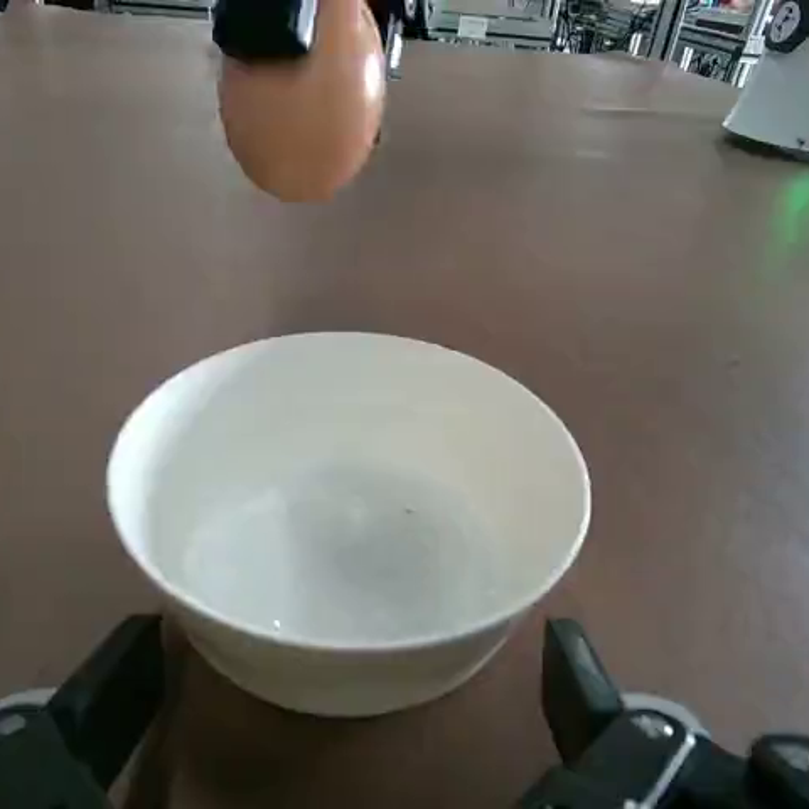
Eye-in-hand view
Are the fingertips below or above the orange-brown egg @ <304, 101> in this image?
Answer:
below
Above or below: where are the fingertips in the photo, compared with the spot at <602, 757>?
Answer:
above
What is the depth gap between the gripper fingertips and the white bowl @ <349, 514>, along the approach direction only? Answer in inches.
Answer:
1.6 in
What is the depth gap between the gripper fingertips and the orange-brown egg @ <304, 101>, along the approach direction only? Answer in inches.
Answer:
1.8 in
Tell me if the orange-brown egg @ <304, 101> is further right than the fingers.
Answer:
no
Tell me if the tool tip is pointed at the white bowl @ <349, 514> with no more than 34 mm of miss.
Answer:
yes
